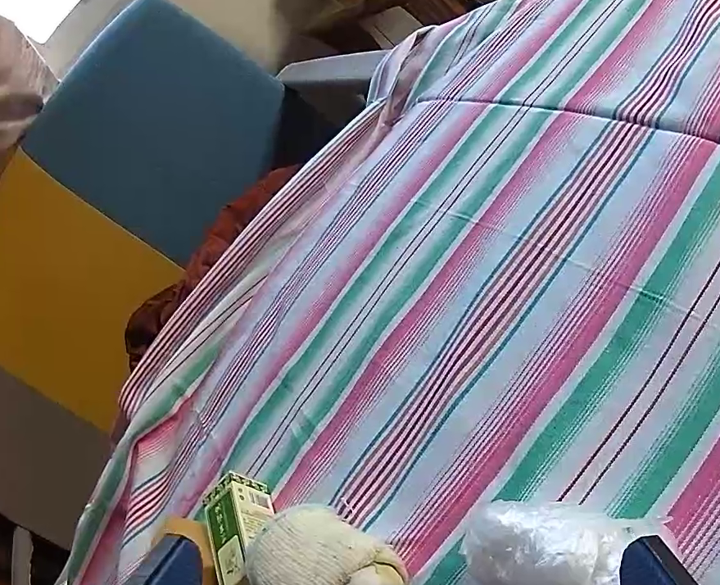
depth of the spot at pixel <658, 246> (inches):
7.7
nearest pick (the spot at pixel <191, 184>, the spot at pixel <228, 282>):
spot at pixel <228, 282>
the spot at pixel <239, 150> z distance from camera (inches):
34.2
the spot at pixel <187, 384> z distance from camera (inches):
16.7
